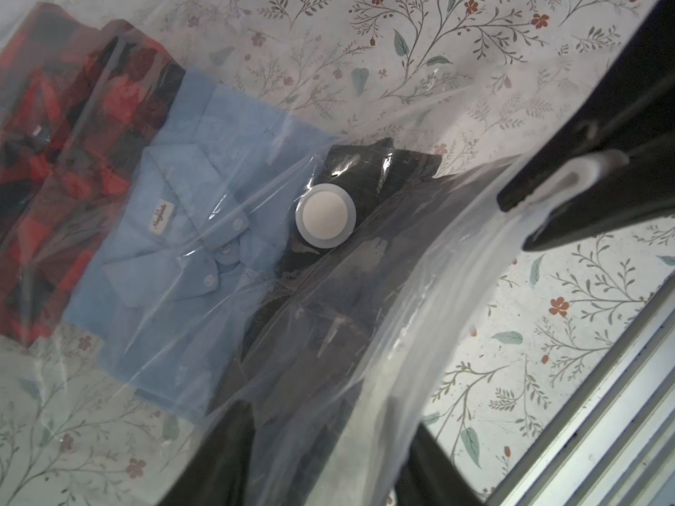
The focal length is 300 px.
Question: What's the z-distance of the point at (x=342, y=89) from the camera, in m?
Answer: 0.324m

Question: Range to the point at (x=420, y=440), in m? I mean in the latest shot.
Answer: 0.070m

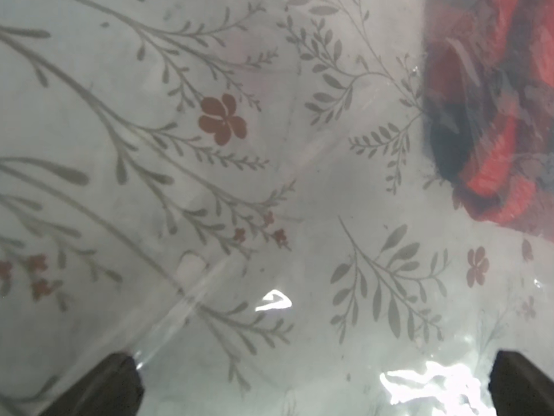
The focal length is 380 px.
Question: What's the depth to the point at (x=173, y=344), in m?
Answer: 0.111m

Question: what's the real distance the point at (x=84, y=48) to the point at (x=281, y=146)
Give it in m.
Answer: 0.057m

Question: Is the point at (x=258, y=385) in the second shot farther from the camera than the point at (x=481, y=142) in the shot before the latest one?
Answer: no

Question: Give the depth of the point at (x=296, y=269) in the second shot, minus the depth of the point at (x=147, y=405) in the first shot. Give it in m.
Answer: -0.173m

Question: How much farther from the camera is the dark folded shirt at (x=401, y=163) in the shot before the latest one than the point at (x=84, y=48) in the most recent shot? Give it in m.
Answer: 0.214m

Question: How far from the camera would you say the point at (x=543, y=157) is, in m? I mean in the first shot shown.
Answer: 0.086m

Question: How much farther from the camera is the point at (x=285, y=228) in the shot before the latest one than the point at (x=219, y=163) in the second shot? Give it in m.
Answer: 0.194m

